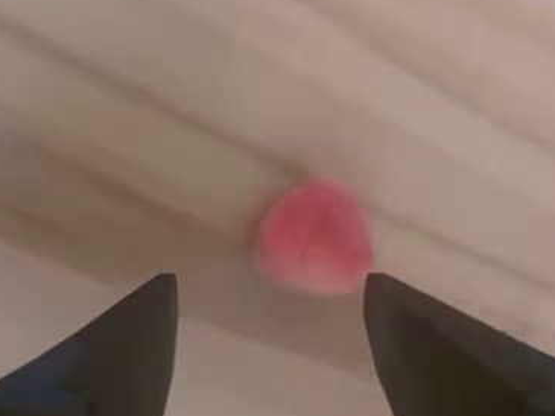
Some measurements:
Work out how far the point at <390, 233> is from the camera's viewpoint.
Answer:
0.152 m
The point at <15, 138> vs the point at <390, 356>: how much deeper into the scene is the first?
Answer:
0.024 m
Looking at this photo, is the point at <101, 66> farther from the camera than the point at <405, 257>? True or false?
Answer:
false
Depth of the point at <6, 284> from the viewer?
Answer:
0.128 m
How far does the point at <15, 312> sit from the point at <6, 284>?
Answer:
0.008 m
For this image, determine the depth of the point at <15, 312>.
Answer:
0.130 m
